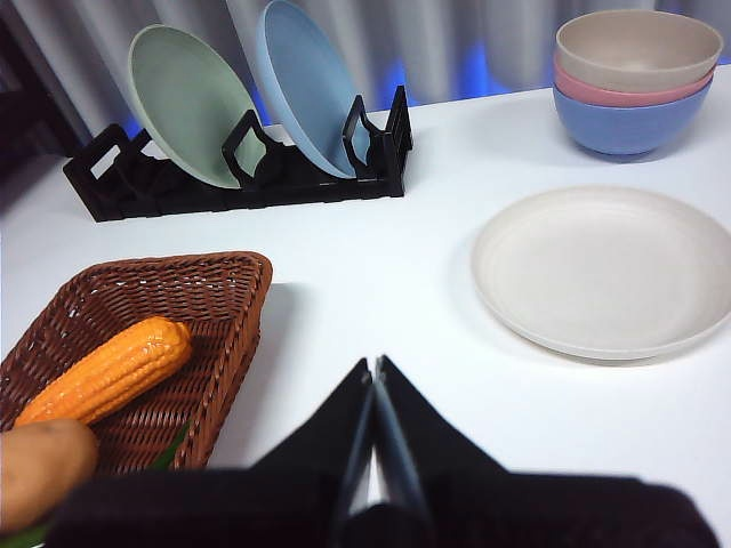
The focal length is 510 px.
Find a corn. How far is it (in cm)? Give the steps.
Pixel: (109, 371)
Edges: (87, 355), (121, 408)
Span in pixels = sqrt((121 - 87)^2 + (408 - 355)^2) = 63 px
Real span ≈ 4.7 cm
Depth = focal length * real span / span in pixels = 510 * 4.7 / 63 = 38.0 cm
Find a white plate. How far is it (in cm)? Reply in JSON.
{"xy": [604, 275], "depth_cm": 42.5}
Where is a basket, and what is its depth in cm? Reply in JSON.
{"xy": [171, 267], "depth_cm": 45.3}
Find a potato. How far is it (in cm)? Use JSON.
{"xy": [34, 462], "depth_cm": 30.9}
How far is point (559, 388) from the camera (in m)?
0.362
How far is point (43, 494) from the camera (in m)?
0.305
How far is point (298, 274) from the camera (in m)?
0.516
